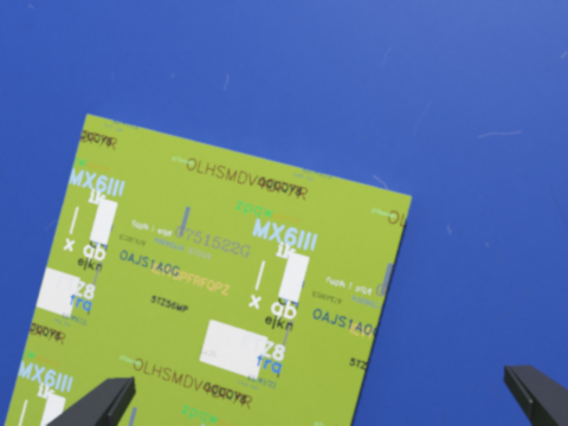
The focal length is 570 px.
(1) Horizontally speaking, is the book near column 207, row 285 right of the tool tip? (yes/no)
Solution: no
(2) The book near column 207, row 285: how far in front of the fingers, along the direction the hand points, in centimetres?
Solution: 9 centimetres or so.
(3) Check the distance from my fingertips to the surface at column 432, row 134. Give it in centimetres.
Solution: roughly 13 centimetres
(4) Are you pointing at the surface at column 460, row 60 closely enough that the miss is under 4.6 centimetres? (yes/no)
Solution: no
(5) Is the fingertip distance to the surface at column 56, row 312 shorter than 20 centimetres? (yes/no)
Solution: yes
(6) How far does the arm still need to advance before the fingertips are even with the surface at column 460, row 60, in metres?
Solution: The surface at column 460, row 60: 0.10 metres.
